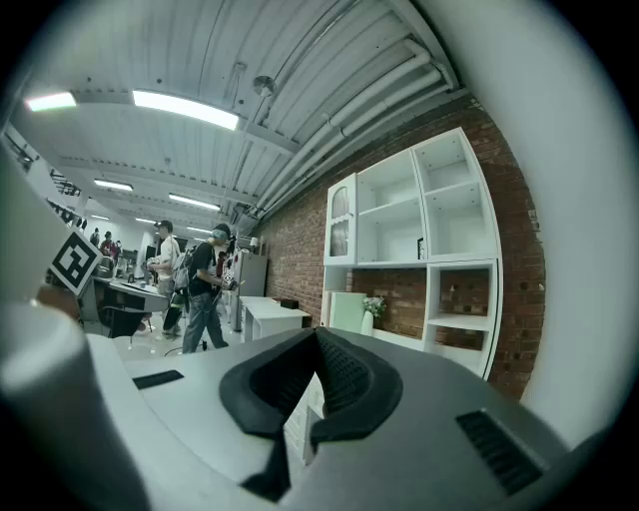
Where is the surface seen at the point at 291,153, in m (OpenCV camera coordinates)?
(-0.351, -1.297, 1.754)

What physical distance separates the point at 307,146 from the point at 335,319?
166.9cm

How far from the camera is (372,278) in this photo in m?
1.115

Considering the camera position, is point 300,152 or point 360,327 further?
point 300,152

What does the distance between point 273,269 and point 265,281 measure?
16.82 inches

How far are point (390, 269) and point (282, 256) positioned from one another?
1.877 meters

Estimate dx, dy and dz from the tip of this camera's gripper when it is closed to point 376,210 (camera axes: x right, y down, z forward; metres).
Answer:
(0.353, -0.300, 0.729)

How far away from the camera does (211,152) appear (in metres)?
1.841

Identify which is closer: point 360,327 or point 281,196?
point 360,327

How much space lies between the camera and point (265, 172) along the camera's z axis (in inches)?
95.22

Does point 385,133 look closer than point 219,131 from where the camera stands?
Yes

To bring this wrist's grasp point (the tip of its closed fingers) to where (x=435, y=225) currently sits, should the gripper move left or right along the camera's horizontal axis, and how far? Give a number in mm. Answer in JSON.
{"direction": "right", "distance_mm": 632}

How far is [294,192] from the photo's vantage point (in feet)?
8.099

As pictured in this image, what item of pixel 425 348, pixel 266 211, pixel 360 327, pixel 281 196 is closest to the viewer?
pixel 425 348

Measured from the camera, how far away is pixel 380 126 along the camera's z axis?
113.1cm

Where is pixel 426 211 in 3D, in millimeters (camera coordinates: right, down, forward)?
(506, -192, 601)

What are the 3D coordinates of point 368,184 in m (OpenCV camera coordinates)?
(0.385, -0.515, 1.052)

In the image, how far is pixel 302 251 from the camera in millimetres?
2021

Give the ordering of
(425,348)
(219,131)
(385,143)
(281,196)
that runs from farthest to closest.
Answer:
(281,196) → (219,131) → (385,143) → (425,348)

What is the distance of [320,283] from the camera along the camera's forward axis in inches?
63.35

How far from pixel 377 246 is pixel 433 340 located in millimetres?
695

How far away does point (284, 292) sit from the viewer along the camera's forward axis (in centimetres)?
226.0

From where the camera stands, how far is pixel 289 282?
2175mm

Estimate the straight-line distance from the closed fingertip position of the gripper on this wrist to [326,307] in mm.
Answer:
969

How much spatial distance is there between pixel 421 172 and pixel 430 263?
1.614 feet

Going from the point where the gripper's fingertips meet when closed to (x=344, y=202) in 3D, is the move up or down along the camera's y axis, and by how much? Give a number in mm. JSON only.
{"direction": "up", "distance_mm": 411}

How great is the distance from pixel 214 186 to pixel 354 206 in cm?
329.9
